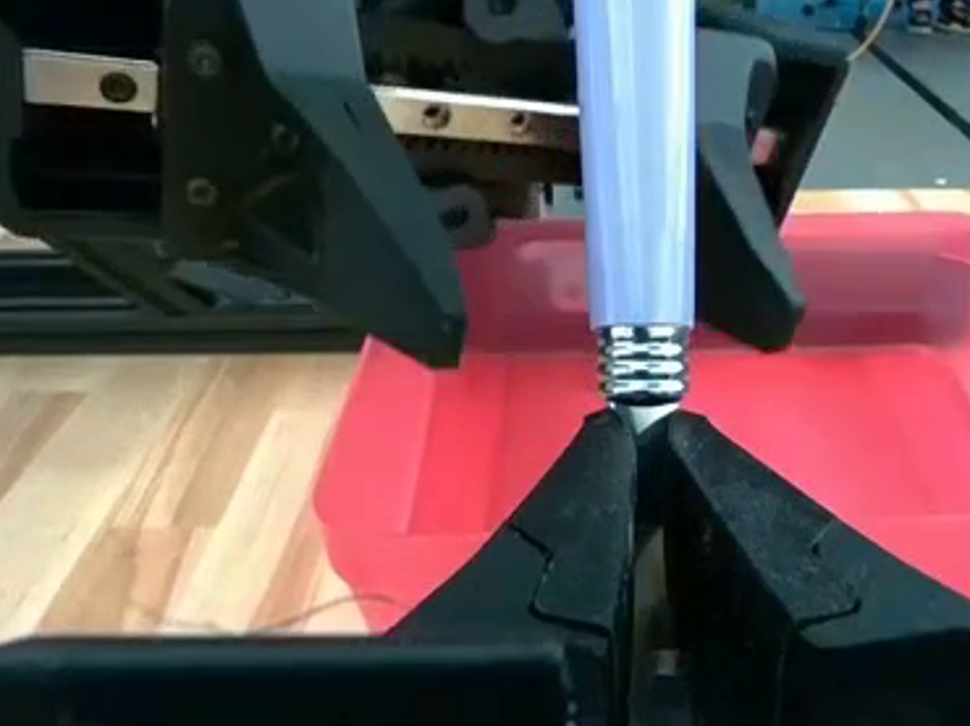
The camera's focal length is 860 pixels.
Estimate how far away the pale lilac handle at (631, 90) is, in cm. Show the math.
True span ≈ 1.4 cm
Endpoints: (580, 90), (693, 90)
Span in the image = 693 − 580 = 113 px
Distance = focal length × true span ÷ span in the image = 860 × 1.4 ÷ 113 = 10.7 cm
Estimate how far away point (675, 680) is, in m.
0.091
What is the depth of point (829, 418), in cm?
35.5
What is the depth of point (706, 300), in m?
0.164
